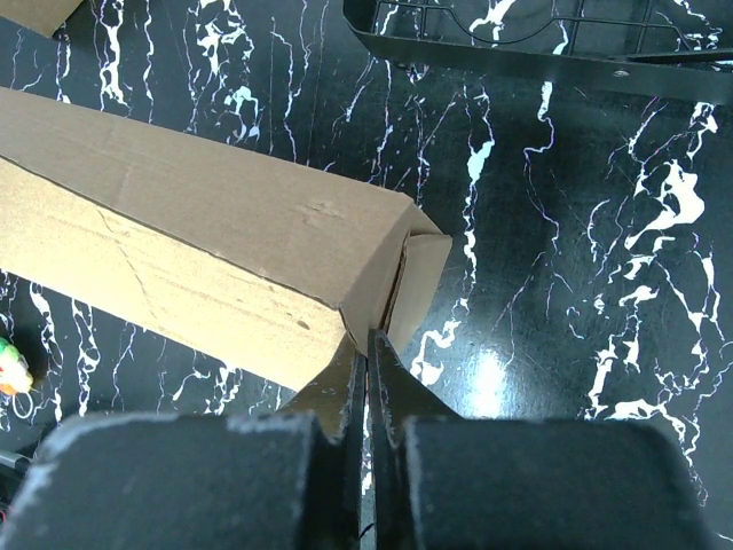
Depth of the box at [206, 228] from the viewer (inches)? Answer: Roughly 5.5 in.
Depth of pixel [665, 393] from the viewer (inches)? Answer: Roughly 11.4 in.
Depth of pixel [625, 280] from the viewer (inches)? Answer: Roughly 11.3 in.
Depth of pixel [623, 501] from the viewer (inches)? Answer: Roughly 1.2 in.
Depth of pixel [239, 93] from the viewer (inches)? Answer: Roughly 13.8 in.
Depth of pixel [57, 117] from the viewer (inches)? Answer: Roughly 7.3 in.
